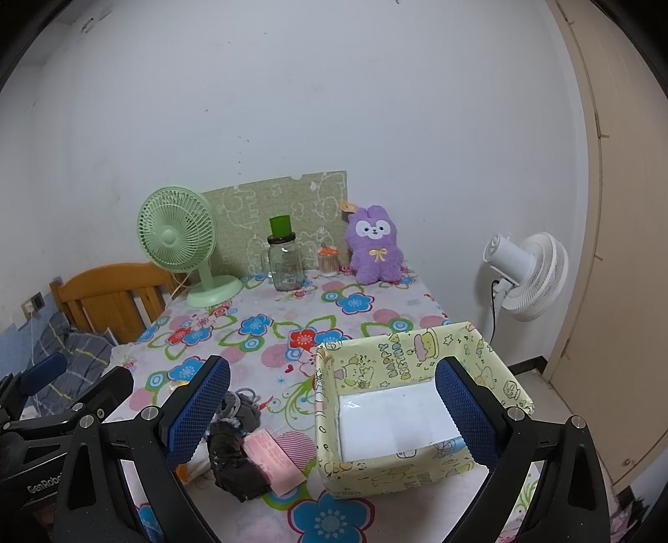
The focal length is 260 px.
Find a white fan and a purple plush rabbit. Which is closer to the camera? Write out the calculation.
White fan: at (534, 268), depth ≈ 57.8 cm
Purple plush rabbit: at (372, 232), depth ≈ 64.5 cm
Comparison: 57.8 < 64.5
Answer: white fan
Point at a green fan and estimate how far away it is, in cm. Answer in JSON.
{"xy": [175, 221], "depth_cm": 48.5}
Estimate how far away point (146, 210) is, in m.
0.47
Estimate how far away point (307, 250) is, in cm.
76.8
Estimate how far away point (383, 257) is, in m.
0.63
